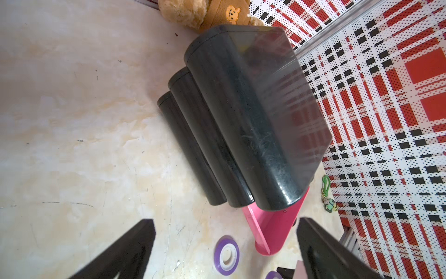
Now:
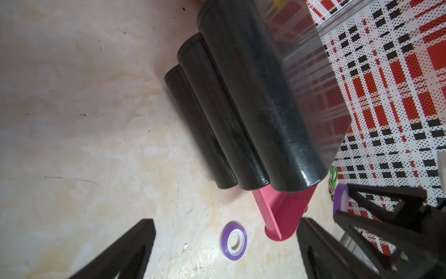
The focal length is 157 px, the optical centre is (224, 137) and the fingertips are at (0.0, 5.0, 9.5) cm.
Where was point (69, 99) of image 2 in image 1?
[67, 126]
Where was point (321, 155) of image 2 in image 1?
[298, 176]
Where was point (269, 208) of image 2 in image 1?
[257, 224]
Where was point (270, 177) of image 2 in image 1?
[255, 197]
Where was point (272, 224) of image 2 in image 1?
[261, 239]
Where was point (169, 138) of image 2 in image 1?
[162, 158]
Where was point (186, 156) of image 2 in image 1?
[179, 174]
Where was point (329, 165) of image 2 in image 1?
[308, 184]
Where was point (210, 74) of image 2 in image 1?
[198, 102]
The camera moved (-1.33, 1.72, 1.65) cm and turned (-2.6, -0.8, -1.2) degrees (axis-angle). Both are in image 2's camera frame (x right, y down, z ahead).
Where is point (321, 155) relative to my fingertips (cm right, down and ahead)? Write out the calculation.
Same point in image 1: (298, 176)
Lens distortion: small
Without the rotation = (298, 176) rotated by (2.6, 0.8, 1.2) degrees = (299, 170)
Parallax in x = 299 − 321 = -22 px
Pixels from centre = 299 − 224 = 75 px
Depth = (focal length × move right − pixels from centre × move ahead) / parallax = (157 × (-1.33) − 75 × 1.65) / (-22) = (-208.81 − 123.75) / (-22) = -332.56 / (-22) = 15.1 cm
Right of the camera = (x − centre x) × depth / focal length = (321 − 224) × 15.1 / 157 = 9.3 cm
Down from the camera = (y − centre y) × depth / focal length = (155 − 137) × 15.1 / 157 = 1.7 cm
From the fingertips = (right, down, depth) − fingertips = (9.3, 1.7, 15.1) − (0.0, 5.0, 9.5) = (9.3, -3.3, 5.6) cm
Is that point where the fingertips would close? no
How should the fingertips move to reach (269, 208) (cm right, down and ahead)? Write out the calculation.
Same point in image 1: (257, 224)
Lens distortion: small
Without the rotation = (257, 224) rotated by (2.6, 0.8, 1.2) degrees = (257, 216)
Parallax in x = 257 − 269 = -12 px
Pixels from centre = 257 − 224 = 33 px
Depth = (focal length × move right − pixels from centre × move ahead) / parallax = (157 × (-1.33) − 33 × 1.65) / (-12) = (-208.81 − 54.45) / (-12) = -263.26 / (-12) = 21.9 cm
Right of the camera ≈ 6.3 cm
Down from the camera ≈ 9.3 cm
From the fingertips = (right, down, depth) − fingertips = (6.3, 9.3, 21.9) − (0.0, 5.0, 9.5) = (6.3, 4.3, 12.4) cm
Is that point where the fingertips would close? no
